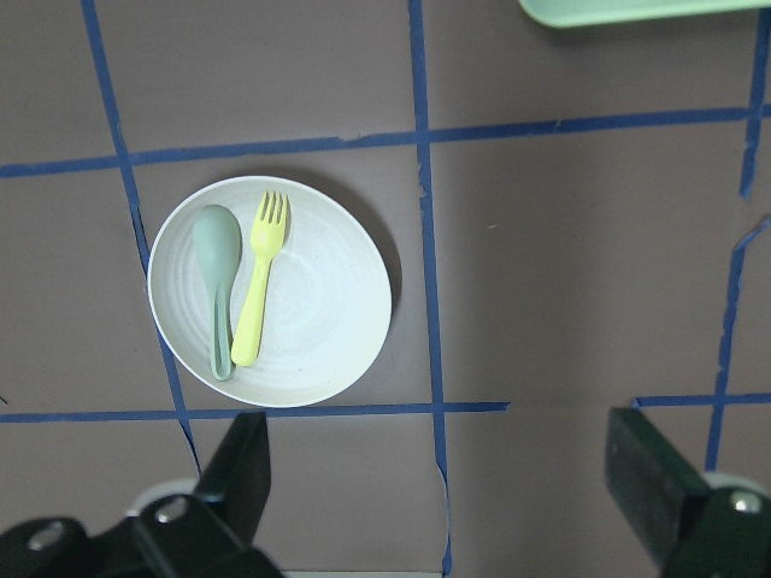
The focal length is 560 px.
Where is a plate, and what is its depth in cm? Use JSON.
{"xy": [321, 290], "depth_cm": 47.2}
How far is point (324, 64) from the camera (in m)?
0.413
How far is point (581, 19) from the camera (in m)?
0.380
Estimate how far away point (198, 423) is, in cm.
52.7
